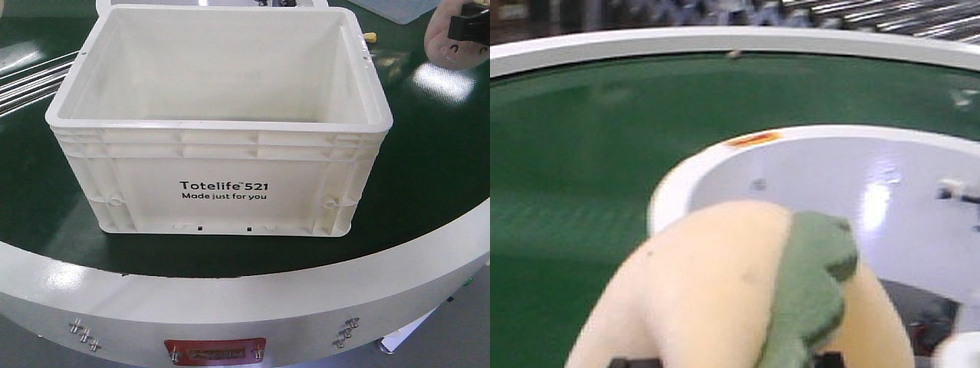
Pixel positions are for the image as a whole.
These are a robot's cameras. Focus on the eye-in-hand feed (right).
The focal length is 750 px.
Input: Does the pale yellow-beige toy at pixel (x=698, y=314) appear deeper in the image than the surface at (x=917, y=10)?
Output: No
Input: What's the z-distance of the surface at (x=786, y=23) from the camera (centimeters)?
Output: Around 216.0 cm
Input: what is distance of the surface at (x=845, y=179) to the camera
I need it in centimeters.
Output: Around 108.1 cm
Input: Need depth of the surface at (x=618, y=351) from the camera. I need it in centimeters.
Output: Around 12.3 cm
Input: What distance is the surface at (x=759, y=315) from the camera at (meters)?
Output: Around 0.115 m
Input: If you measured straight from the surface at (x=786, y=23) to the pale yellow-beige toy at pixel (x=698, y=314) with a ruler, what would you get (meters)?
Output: Around 2.106 m
